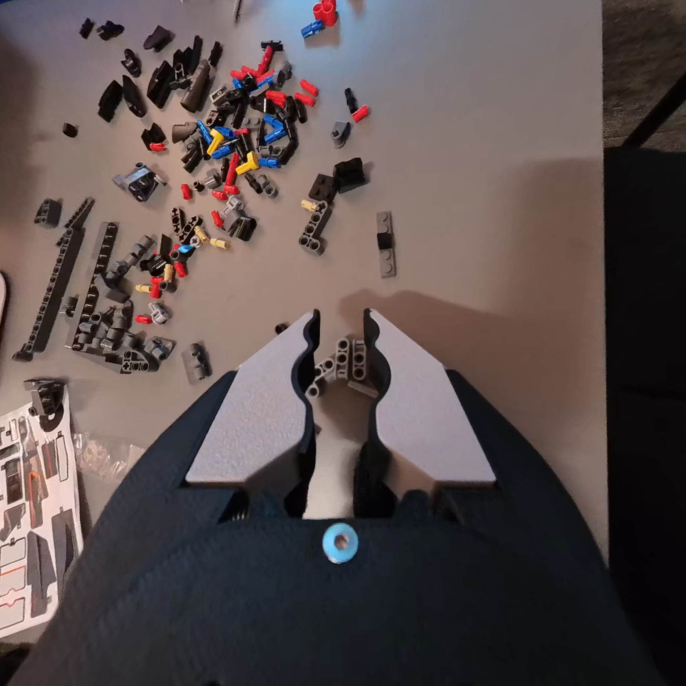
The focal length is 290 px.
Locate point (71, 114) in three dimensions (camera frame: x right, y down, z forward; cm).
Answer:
(-24.6, -20.7, 26.1)

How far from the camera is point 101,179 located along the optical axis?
240mm

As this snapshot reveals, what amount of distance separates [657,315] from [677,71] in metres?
1.286

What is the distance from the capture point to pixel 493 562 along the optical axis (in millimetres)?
47

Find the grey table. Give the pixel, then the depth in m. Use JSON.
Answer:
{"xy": [464, 111], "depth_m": 0.170}

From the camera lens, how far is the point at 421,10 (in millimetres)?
186

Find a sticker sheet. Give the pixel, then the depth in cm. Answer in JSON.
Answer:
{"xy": [33, 520], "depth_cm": 20.7}

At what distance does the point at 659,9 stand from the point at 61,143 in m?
1.541

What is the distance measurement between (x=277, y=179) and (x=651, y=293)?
22.2 cm

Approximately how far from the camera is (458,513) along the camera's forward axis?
0.187 feet

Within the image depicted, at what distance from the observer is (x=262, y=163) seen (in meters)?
0.197

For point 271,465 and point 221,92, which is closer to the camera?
point 271,465

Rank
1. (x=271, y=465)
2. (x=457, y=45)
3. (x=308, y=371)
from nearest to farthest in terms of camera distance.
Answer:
(x=271, y=465)
(x=308, y=371)
(x=457, y=45)

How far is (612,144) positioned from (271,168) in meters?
1.139

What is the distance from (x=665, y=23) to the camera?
0.835m

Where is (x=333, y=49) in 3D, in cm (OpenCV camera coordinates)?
(-0.6, -20.3, 19.9)

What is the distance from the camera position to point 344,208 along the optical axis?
0.182 meters

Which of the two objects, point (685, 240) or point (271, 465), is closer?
point (271, 465)

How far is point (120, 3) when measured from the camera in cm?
26.3
